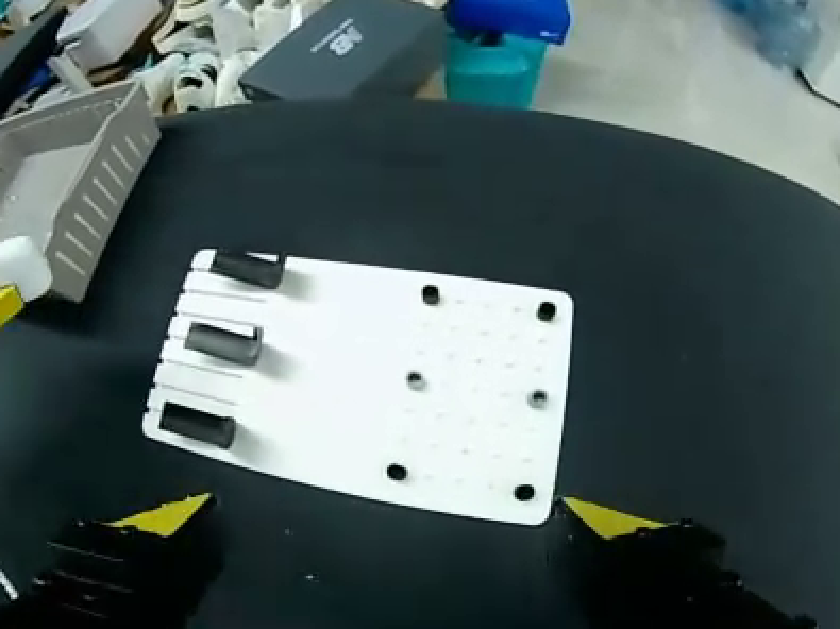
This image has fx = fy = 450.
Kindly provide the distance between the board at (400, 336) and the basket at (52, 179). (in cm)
52.3 cm
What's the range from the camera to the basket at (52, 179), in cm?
44.7 cm
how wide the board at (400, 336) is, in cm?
15.8 cm
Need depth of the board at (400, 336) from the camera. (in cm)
30.3 cm
